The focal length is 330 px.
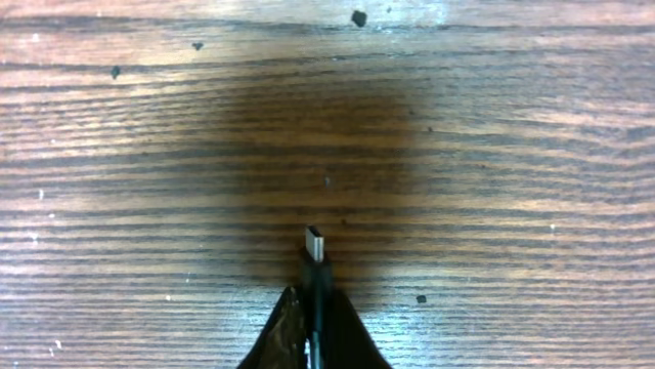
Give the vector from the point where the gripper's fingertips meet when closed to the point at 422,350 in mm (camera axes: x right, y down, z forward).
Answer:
(30, 17, 7)

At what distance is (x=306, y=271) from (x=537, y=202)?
66mm

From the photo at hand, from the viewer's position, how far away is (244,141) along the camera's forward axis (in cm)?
8.7

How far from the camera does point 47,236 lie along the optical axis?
97mm

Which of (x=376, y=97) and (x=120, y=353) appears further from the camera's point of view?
(x=120, y=353)

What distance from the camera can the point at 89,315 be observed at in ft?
0.341

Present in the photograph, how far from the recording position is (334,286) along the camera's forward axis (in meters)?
0.096

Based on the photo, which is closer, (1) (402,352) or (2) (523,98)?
(2) (523,98)

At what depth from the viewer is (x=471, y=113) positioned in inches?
3.30

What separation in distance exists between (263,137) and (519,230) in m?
0.074

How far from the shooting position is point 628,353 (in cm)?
10.0

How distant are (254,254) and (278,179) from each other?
2.4cm

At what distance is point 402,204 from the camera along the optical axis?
0.090m

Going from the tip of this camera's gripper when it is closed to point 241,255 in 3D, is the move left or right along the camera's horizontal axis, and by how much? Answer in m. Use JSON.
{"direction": "left", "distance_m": 0.024}

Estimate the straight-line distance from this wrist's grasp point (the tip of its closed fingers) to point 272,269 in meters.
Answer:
0.018

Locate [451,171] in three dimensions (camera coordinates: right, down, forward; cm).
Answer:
(3.4, -0.3, 8.8)

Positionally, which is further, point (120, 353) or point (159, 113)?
point (120, 353)

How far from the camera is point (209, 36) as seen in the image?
8.1cm

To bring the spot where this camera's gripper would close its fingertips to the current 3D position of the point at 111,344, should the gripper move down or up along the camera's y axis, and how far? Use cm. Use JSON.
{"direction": "down", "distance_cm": 1.8}

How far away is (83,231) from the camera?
0.096m

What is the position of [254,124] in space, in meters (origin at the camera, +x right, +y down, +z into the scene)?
(-0.018, -0.015, 0.086)

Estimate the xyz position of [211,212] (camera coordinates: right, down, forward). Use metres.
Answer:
(-0.032, 0.008, 0.093)

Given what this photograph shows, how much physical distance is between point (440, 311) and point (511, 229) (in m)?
0.031

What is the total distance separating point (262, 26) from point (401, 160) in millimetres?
48
